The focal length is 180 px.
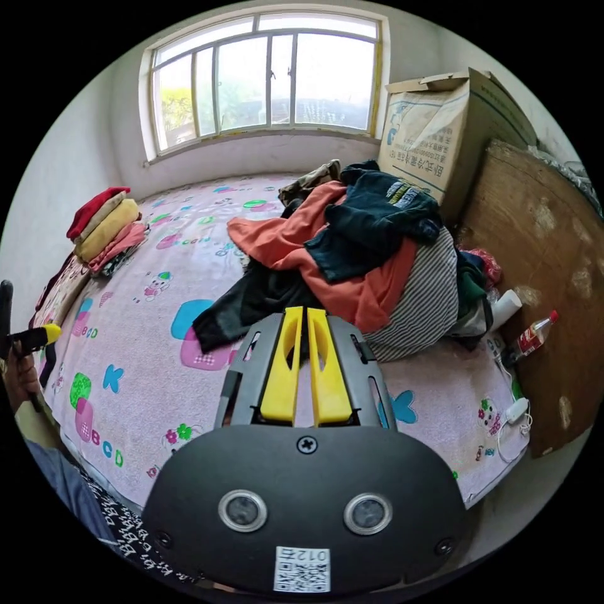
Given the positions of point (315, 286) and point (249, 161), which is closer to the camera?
point (315, 286)

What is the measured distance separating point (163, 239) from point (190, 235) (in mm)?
229

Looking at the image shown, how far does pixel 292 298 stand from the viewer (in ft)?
1.636

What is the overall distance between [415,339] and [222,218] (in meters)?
1.199

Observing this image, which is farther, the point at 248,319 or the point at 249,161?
the point at 249,161

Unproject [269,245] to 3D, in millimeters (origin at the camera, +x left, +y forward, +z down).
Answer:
(116, 572, -211)

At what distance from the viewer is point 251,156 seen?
63.30 inches

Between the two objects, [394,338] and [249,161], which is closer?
[394,338]

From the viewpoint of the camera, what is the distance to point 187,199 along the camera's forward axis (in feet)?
4.413

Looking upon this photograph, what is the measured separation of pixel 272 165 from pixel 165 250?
67.73 inches

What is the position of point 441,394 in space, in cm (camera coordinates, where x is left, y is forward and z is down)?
(-41.6, 39.7, 26.1)

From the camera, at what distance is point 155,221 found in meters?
1.072

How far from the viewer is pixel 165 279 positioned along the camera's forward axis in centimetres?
64.1

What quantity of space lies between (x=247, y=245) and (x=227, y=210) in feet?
1.886

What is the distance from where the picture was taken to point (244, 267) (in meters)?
0.676

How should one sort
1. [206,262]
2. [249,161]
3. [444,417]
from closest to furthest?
[444,417], [206,262], [249,161]

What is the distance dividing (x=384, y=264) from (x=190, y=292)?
65.6cm

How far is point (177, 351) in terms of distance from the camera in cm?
44.7

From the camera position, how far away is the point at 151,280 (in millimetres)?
634

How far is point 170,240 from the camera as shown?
0.846 m

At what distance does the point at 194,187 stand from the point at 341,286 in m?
2.355

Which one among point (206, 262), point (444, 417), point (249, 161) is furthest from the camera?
point (249, 161)

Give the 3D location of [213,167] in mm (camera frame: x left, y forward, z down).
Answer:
(1153, 1658, -1788)
